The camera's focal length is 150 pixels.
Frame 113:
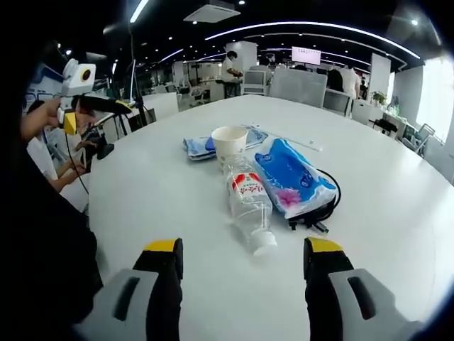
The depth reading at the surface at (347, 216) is 8.6 inches.
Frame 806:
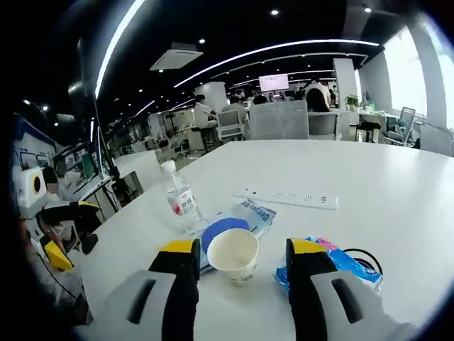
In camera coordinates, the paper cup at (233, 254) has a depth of 7.7 inches.
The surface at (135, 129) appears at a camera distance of 183.8 inches.
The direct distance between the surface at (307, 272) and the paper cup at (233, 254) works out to 6.2 inches.
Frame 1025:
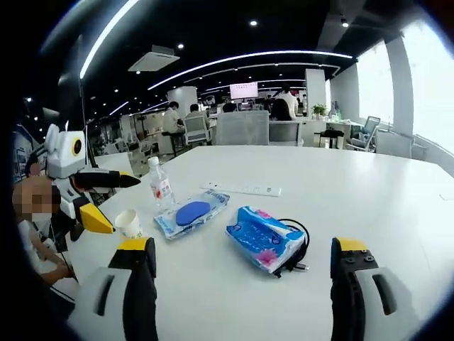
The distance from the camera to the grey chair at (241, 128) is 49.6 inches.
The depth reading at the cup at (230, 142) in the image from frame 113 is 10.7 inches.
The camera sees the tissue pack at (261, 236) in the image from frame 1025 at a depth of 10.5 inches.
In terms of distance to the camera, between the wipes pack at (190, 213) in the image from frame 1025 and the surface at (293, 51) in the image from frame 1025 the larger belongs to the surface at (293, 51) in the image from frame 1025.
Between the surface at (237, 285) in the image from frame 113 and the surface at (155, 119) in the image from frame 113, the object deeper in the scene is the surface at (155, 119) in the image from frame 113.
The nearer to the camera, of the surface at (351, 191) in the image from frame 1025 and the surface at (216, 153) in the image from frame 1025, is the surface at (351, 191) in the image from frame 1025.
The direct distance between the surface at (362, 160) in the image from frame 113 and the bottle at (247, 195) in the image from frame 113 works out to 16.8 inches.
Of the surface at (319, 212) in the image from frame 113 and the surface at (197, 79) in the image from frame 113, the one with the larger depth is the surface at (197, 79) in the image from frame 113.
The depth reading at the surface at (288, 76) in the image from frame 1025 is 193.6 inches.
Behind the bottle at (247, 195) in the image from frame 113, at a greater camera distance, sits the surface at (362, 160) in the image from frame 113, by 6.2 inches.
